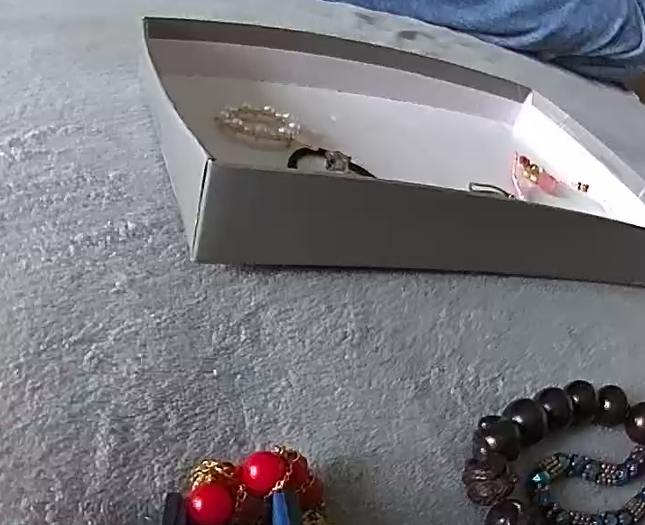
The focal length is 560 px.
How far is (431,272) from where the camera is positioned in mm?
212

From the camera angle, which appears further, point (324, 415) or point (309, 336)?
point (309, 336)

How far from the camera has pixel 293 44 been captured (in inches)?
12.95

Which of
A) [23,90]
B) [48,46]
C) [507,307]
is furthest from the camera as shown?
[48,46]

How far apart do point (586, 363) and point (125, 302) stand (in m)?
0.171

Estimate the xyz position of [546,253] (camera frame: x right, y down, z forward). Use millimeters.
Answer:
(96, -7, 225)

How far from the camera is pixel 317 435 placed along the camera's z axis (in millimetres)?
136

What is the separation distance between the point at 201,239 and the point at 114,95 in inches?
6.05

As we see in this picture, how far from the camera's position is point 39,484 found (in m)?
0.102

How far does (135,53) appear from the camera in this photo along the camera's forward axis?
0.340 metres

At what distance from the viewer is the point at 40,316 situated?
0.461 ft

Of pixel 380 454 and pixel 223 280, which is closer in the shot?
pixel 380 454

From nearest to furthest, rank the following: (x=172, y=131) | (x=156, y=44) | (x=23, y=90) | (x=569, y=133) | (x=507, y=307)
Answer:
(x=172, y=131) < (x=507, y=307) < (x=23, y=90) < (x=156, y=44) < (x=569, y=133)

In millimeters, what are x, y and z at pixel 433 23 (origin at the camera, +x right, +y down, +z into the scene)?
(201, -420, 899)

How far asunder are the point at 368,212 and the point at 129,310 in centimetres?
8.0

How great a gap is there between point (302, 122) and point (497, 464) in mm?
212

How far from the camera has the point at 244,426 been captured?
132 mm

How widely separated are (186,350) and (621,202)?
0.315 meters

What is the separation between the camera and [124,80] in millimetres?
293

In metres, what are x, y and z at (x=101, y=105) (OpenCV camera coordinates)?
(-0.107, -0.084, 0.260)

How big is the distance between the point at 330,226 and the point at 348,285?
0.024 m

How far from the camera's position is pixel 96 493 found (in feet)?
0.345

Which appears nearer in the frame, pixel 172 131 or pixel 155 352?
pixel 155 352
